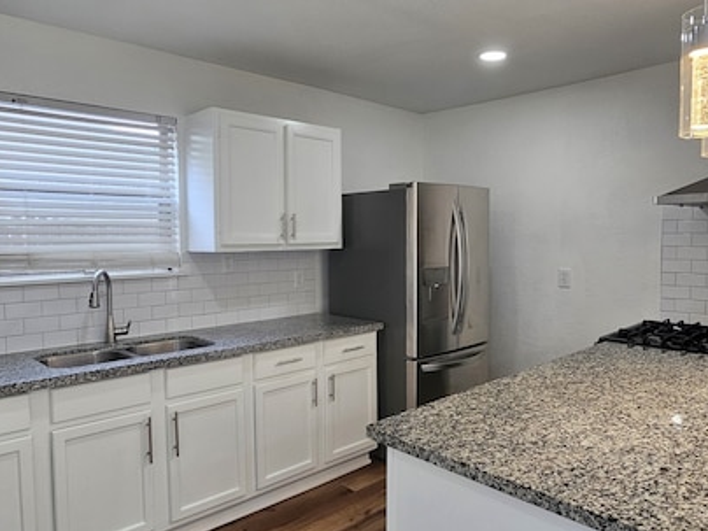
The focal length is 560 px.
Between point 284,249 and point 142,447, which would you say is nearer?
point 142,447

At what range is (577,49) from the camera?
9.68 feet

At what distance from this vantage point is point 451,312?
3.46m

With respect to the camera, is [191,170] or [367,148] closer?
[191,170]

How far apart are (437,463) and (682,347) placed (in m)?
1.67

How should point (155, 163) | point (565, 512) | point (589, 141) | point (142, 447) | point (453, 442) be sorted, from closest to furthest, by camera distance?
point (565, 512) < point (453, 442) < point (142, 447) < point (155, 163) < point (589, 141)

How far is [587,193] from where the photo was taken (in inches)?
142

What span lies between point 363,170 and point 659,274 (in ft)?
6.72

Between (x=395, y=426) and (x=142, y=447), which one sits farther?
(x=142, y=447)

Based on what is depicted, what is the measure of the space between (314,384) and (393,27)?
6.20ft

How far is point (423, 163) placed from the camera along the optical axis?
180 inches

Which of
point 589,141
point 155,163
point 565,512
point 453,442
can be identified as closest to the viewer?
point 565,512

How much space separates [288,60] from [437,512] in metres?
2.54

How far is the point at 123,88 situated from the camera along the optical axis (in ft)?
9.34

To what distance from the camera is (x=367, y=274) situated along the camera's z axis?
3507 millimetres

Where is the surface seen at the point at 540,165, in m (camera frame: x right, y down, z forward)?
(1.28, -0.69, 3.83)

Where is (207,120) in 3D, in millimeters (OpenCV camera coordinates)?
(-773, -767, 2917)

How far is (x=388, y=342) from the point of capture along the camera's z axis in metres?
3.42

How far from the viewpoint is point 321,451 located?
313 cm

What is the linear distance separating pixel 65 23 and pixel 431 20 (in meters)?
1.69

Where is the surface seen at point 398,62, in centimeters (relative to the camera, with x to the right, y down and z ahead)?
(25, -115, 316)

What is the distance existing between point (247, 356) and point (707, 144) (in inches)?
82.5

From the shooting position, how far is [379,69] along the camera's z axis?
130 inches
